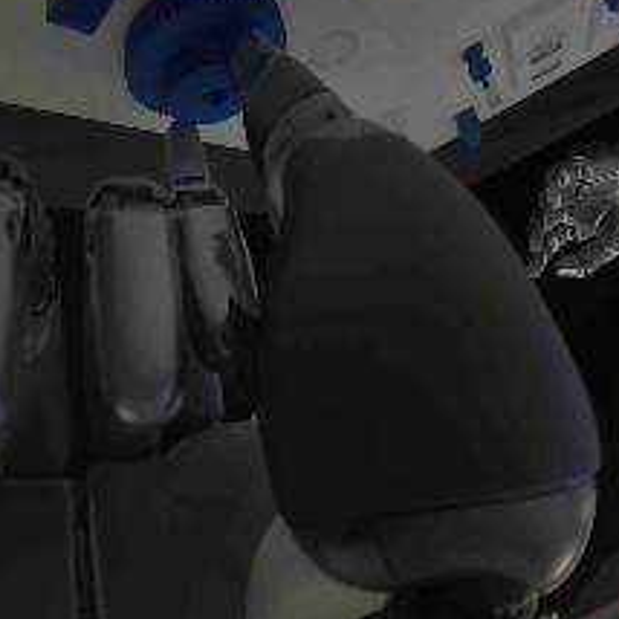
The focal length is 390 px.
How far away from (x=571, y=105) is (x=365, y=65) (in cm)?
40.9

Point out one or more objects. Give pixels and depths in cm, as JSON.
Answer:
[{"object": "wheel", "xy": [201, 41], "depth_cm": 11.3}]

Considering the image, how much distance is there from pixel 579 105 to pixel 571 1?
36.0 cm

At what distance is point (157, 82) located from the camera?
0.123 m

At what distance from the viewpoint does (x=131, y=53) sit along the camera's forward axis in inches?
4.30

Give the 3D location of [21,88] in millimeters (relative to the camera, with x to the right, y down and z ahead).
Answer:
(-110, -61, 111)

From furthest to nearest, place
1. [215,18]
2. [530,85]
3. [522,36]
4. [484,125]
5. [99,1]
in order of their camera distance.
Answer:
1. [484,125]
2. [530,85]
3. [522,36]
4. [215,18]
5. [99,1]

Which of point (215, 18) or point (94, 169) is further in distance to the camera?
point (94, 169)

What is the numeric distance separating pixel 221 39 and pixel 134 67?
0.032 m

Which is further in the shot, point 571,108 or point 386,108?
point 571,108

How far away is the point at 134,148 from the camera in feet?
0.610

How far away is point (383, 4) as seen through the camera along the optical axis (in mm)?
118

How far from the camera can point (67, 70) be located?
0.114m

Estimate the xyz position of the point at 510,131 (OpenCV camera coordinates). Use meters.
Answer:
(0.255, -0.165, 0.429)

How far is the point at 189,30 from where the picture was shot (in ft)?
0.355

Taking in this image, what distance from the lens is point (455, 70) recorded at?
22.1 cm

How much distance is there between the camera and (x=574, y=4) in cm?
16.2

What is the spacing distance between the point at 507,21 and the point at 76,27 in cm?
21.6
